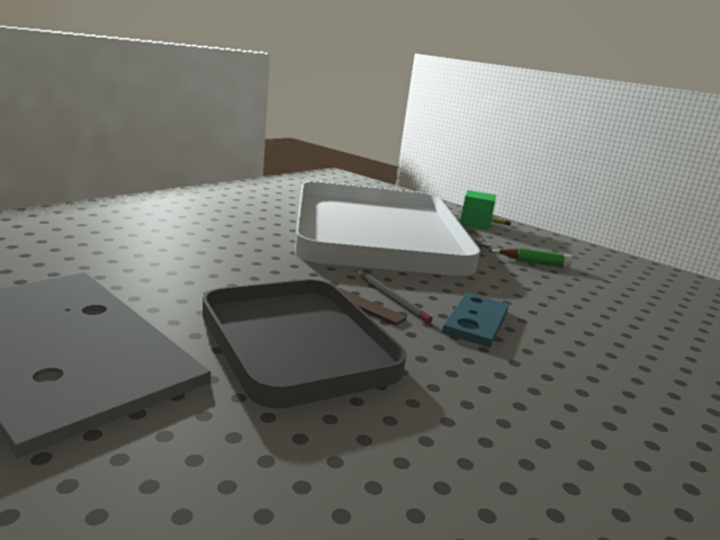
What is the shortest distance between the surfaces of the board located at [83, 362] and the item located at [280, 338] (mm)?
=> 19 mm.
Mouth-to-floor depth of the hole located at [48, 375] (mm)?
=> 3 mm.
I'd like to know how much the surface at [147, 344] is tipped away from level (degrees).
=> 0 degrees.
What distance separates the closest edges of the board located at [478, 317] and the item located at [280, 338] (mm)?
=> 68 mm.
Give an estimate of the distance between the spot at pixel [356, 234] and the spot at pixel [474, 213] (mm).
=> 208 mm.
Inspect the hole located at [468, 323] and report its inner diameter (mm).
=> 21 mm.
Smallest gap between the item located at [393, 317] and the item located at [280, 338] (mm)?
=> 5 mm.
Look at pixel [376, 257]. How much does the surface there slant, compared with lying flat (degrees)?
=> 90 degrees.
